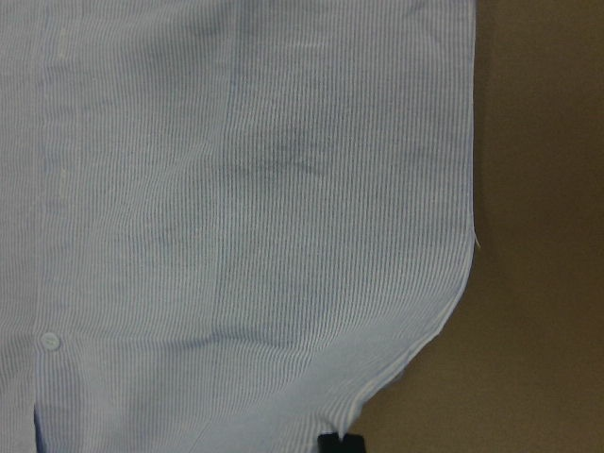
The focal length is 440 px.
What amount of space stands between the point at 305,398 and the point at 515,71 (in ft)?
0.704

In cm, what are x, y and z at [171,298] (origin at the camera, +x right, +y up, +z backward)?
(-8.3, -4.6, -27.6)

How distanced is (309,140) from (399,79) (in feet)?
0.211

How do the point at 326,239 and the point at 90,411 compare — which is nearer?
the point at 326,239

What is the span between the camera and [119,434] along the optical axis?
0.284 meters

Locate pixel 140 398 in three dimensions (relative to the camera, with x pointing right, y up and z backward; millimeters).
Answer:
(-105, -112, -280)

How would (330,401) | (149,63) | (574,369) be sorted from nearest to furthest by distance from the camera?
1. (330,401)
2. (574,369)
3. (149,63)

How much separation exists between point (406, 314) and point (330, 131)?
11.8 centimetres

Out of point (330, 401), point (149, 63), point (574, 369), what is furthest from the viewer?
point (149, 63)

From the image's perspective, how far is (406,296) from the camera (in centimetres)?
25.8

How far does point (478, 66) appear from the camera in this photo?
25.5cm

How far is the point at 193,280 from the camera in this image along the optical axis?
0.274 m

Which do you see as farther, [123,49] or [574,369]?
[123,49]

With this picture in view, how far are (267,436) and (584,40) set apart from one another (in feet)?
0.880

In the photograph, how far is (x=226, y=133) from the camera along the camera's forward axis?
27.3 centimetres

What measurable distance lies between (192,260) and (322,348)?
0.098 meters

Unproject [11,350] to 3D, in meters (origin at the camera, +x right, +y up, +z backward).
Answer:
(-0.199, -0.086, -0.296)

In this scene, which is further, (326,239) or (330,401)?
(326,239)

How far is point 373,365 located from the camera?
21.0 centimetres

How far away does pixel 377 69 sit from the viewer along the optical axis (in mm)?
261

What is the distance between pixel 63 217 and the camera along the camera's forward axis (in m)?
0.289

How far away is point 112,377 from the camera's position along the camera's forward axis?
28.2 cm

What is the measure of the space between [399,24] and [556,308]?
18.9 centimetres
